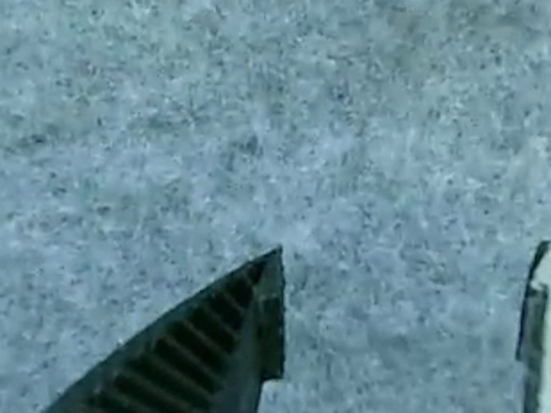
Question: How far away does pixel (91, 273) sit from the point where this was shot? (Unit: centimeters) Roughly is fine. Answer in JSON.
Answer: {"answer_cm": 15}

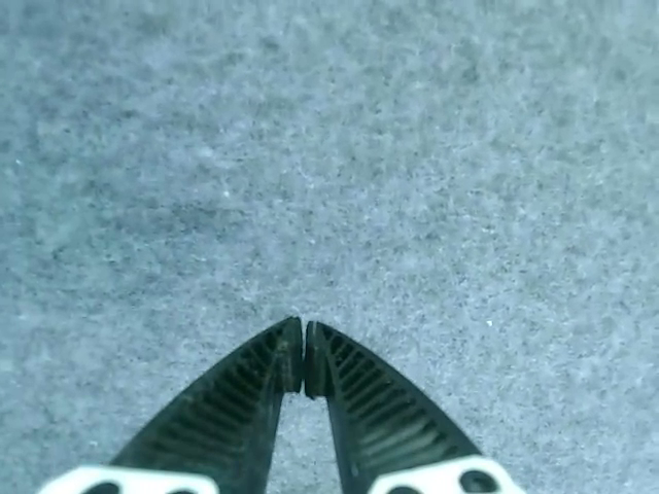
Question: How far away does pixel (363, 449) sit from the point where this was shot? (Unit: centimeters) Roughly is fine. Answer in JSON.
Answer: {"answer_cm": 8}

